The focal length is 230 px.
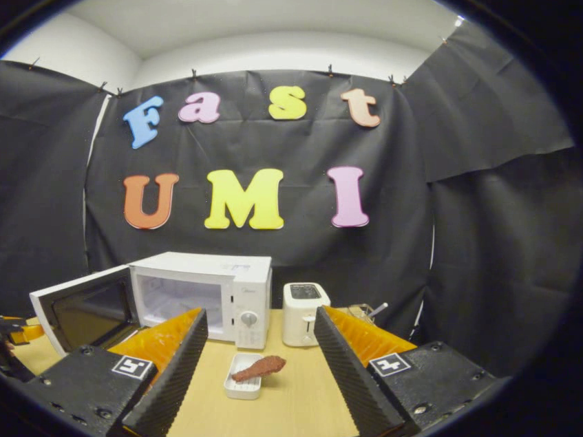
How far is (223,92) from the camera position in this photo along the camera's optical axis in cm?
103.2

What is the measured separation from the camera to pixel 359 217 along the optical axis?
991 millimetres

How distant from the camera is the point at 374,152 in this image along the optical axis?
3.317 ft

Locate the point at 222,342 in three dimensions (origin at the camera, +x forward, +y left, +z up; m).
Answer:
(0.543, 0.189, -0.421)

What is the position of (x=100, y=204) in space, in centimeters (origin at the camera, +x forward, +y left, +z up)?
(90.2, 105.5, 9.9)

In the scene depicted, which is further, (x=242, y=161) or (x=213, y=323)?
(x=242, y=161)

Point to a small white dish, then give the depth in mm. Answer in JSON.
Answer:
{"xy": [242, 387], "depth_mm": 331}

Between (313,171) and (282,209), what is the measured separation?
0.252 m

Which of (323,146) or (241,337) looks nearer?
(241,337)

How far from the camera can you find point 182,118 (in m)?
0.994

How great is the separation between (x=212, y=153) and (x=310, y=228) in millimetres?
630

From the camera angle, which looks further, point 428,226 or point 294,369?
point 428,226

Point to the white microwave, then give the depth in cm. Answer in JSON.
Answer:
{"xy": [201, 292], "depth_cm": 78.2}

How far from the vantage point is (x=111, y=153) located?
3.073ft

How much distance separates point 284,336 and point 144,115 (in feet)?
4.733

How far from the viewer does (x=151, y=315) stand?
1.841ft

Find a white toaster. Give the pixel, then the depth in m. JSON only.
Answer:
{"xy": [305, 313], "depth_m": 0.551}

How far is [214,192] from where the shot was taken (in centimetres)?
99.0

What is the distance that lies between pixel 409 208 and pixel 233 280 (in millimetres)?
891

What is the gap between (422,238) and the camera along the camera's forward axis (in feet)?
3.136
